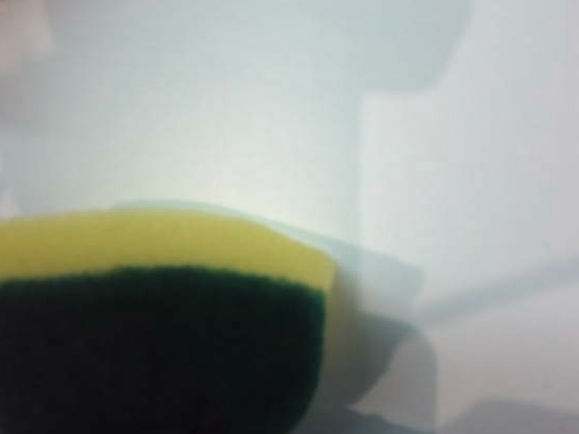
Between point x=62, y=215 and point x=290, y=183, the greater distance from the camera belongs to point x=62, y=215.
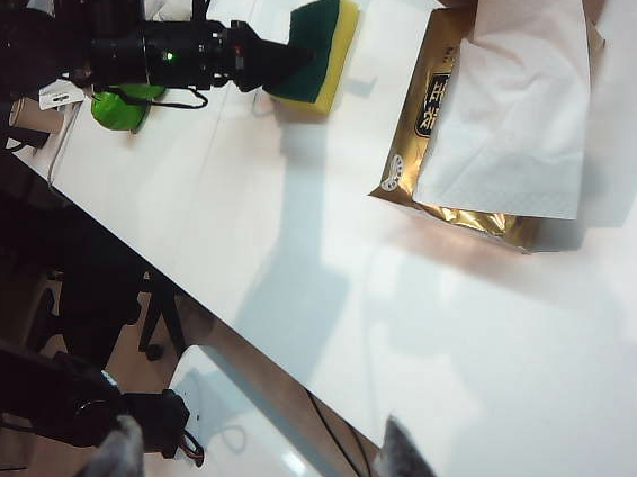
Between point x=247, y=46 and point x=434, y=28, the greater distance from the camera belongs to point x=247, y=46.
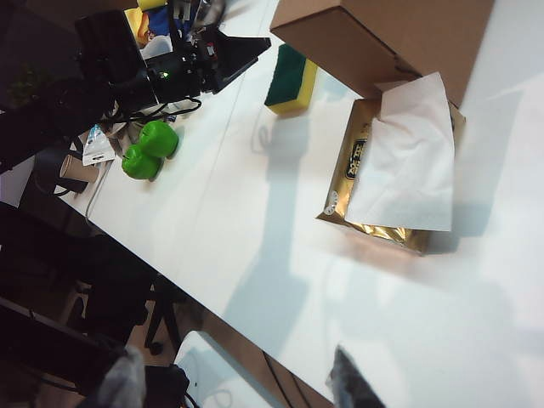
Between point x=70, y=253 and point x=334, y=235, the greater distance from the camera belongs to point x=70, y=253.
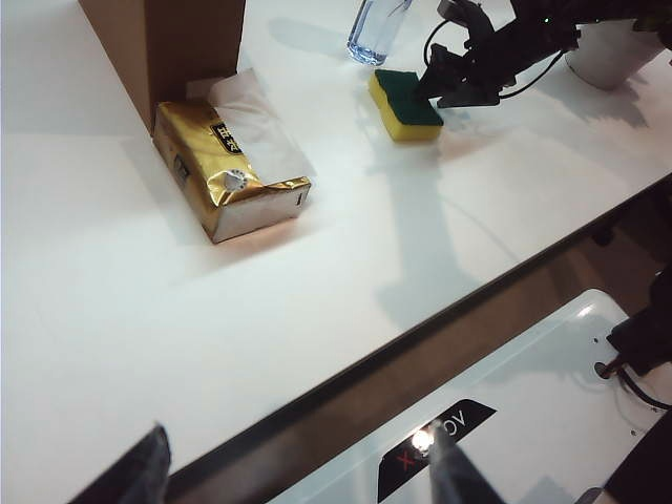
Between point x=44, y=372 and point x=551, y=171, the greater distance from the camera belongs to point x=551, y=171.
